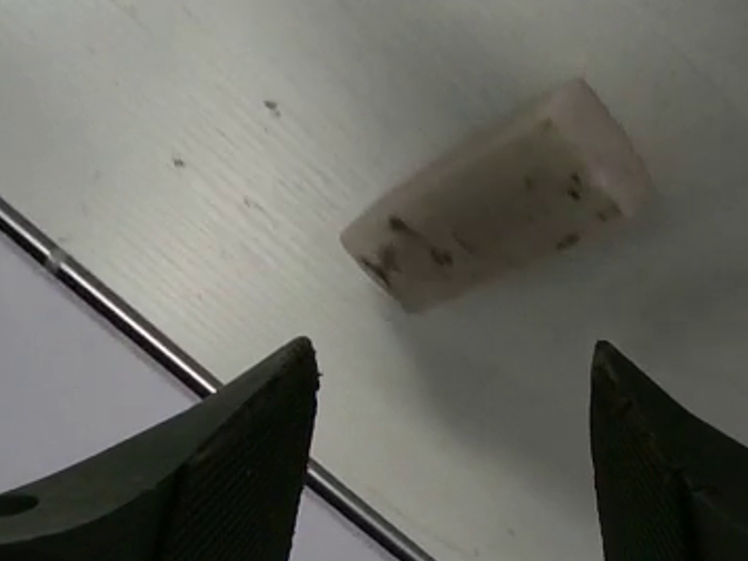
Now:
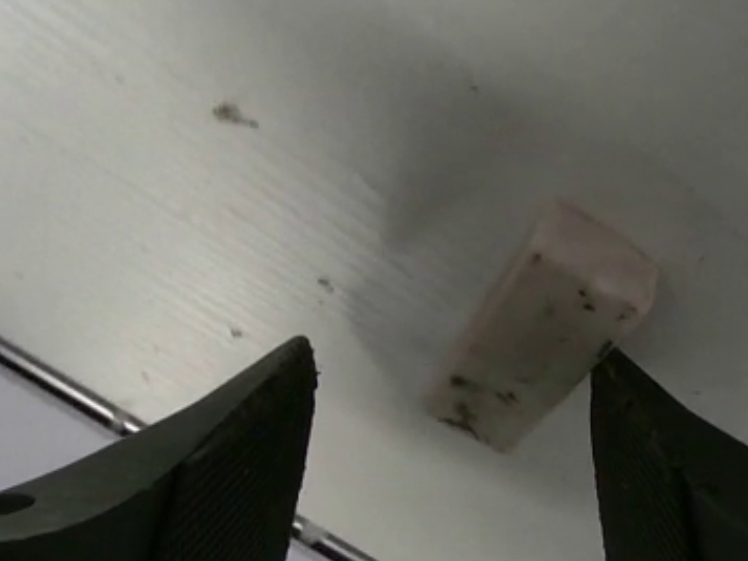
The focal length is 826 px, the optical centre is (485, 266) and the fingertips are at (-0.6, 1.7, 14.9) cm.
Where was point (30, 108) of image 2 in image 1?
out of view
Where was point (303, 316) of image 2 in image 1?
[246, 143]
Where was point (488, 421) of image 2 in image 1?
[409, 276]
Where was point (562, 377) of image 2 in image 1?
[509, 257]
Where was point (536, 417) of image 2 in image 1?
[462, 287]
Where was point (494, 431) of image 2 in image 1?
[410, 289]
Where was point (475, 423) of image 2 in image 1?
[394, 273]
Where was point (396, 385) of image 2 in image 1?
[323, 215]
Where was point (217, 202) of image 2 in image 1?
out of view
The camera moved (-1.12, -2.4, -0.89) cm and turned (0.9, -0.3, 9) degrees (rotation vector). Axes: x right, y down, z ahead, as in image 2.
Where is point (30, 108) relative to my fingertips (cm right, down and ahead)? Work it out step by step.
Match in image 1: out of view, so can't triangulate
Estimated depth ≈ 15.5 cm
Right of the camera = (x - centre x) × depth / focal length = (30 - 485) × 15.5 / 826 = -8.5 cm
Down from the camera = (y - centre y) × depth / focal length = (108 - 266) × 15.5 / 826 = -3.0 cm
Offset = (right, down, depth) - fingertips = (-8.5, -3.0, 15.5) - (-0.6, 1.7, 14.9) = (-7.9, -4.7, 0.6) cm
Would closing now pinch that exact spot? no
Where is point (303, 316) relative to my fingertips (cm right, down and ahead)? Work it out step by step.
Match in image 1: (246, 143)
Lens distortion: small
Corrected for the turn = (246, 143) rotated by (-0.9, 0.3, -9) degrees = (236, 195)
Shift in y = 195 - 316 = -121 px
Pixels from centre = 195 - 266 = -71 px
Depth = (focal length × move down - pixels from centre × move ahead) / shift = (826 × (-2.4) - (-71) × (-0.89)) / (-121) = (-1982.4 - 63.19) / (-121) = -2045.59 / (-121) = 16.9 cm
Right of the camera = (x - centre x) × depth / focal length = (303 - 485) × 16.9 / 826 = -3.7 cm
Down from the camera = (y - centre y) × depth / focal length = (316 - 266) × 16.9 / 826 = 1.0 cm
Offset = (right, down, depth) - fingertips = (-3.7, 1.0, 16.9) - (-0.6, 1.7, 14.9) = (-3.1, -0.7, 2.0) cm
Would closing now pinch that exact spot? no
